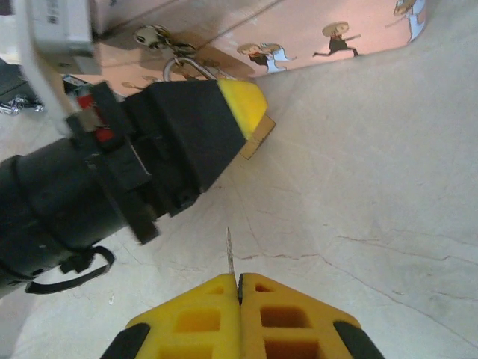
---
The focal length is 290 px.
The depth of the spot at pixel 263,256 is 0.188 metres.
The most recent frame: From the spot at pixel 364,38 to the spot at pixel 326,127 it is 0.050 metres.
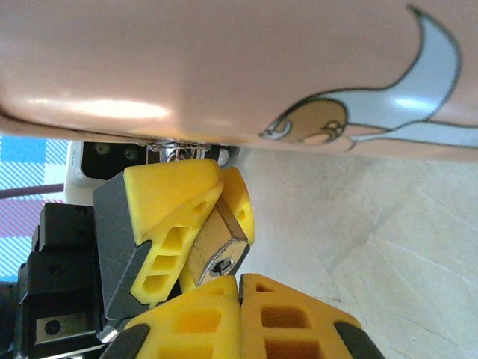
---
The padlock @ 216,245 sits 0.110 metres from the camera.
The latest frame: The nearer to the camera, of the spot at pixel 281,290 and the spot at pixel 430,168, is the spot at pixel 281,290.
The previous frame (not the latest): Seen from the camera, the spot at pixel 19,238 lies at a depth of 0.124 metres.
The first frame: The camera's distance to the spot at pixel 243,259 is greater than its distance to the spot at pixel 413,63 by 0.045 metres.
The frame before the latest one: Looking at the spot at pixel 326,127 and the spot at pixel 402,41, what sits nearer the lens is the spot at pixel 402,41.
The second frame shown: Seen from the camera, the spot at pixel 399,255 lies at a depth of 0.139 metres.
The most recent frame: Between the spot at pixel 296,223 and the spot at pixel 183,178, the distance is 0.123 metres.
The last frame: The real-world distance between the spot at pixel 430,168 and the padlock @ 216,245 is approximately 0.099 metres.
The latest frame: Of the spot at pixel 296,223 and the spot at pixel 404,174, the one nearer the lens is the spot at pixel 404,174.
